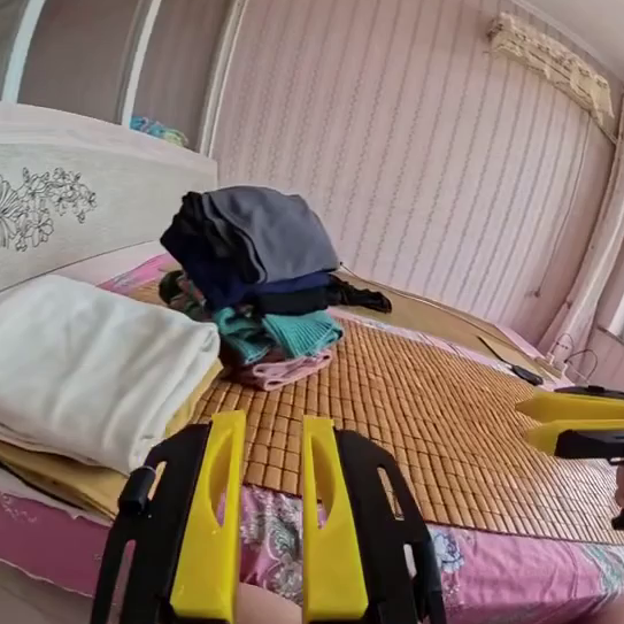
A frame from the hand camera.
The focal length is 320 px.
Q1. Determine whether the surface at (256, 326) is positioned at a distance of less than 30 centimetres from the camera. Answer in JSON.
A1. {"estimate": false}

Q2. The surface at (495, 200) is how far from the camera, in centimetres? Answer in JSON.
A2. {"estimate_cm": 183}

Q3. Pick the nearer of the surface at (343, 363) and the surface at (470, 229). Answer in JSON.
A3. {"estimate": "surface at (343, 363)"}

Q4. I'm trying to tell which is farther from the camera, the surface at (193, 216) or the surface at (345, 286). Answer in JSON.
A4. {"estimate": "surface at (345, 286)"}

